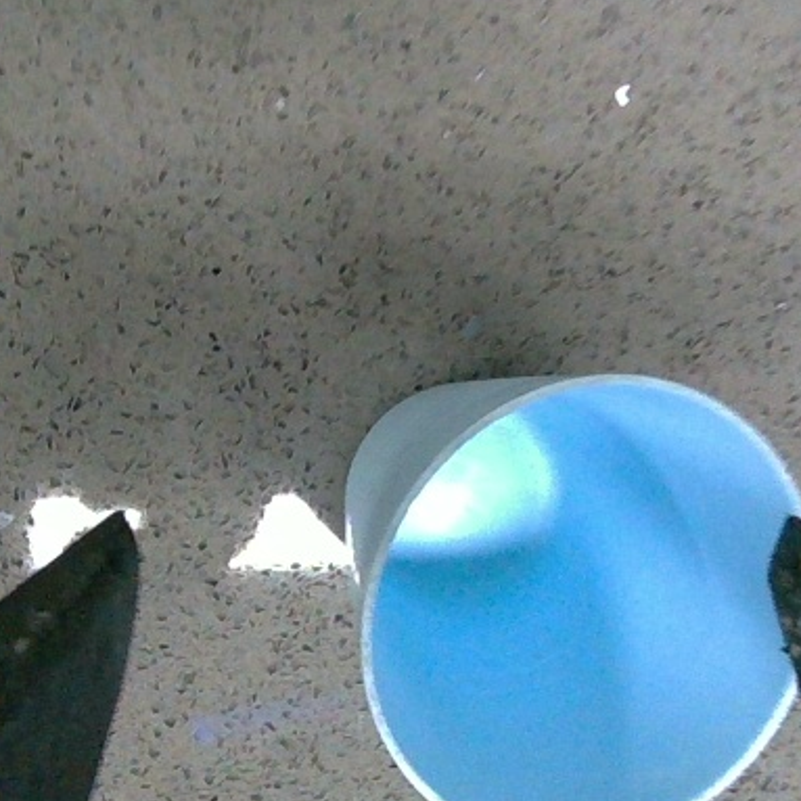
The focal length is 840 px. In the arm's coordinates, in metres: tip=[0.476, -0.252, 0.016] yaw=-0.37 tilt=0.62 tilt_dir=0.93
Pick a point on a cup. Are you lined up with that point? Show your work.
Cup: pixel (571, 613)
Going straight down, the gripper lands at: (324, 499)
Error right in the image ~ 0.052 m
Error up in the image ~ -0.023 m
Image right, in the arm's axes = (cos(yaw), sin(yaw)) = (cos(-0.37), sin(-0.37)) = (0.932, -0.362)
Image up, in the arm's axes = (-sin(yaw), cos(yaw)) = (0.362, 0.932)
Move = error right * image right + error up * image up = 0.052 * (0.932, -0.362) + (-0.023) * (0.362, 0.932) = (0.040, -0.040) m
New position = tip + move = (0.476, -0.252) + (0.040, -0.040) = (0.516, -0.292) m
Distance to move = sqrt(0.040**2 + (-0.040)**2) = 0.057 m
Lined up (within 0.02 m)? 0.057 >= 0.02, so no
